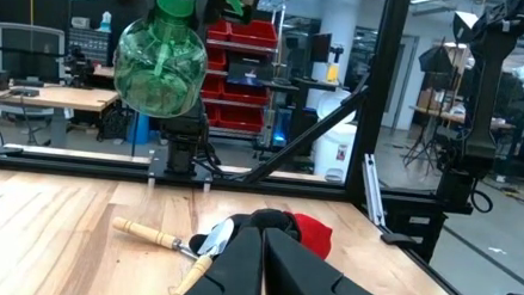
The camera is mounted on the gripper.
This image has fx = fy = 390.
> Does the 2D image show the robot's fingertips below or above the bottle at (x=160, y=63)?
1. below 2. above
1.
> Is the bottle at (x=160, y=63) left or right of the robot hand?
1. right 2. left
2.
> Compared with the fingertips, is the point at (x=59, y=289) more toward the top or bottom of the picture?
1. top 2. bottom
2.
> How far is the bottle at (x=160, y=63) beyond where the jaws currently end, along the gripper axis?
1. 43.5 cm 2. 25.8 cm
2.
